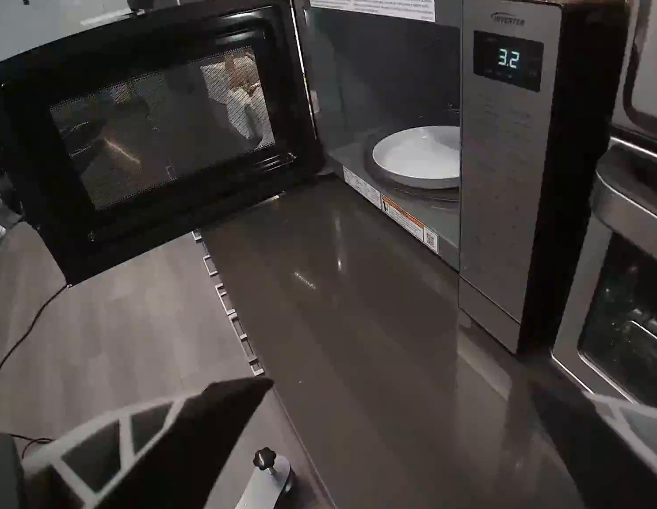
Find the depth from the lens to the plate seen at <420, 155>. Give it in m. It's about 0.638 m away.
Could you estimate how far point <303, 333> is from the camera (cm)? That's 46.4 cm.
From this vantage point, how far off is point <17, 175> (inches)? Its depth is about 19.6 in.
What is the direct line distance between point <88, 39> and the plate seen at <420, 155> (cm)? Roughly 45.1 cm in a straight line.
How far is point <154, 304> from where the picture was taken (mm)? The camera is 1977 mm from point <154, 304>.
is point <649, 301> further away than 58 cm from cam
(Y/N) N
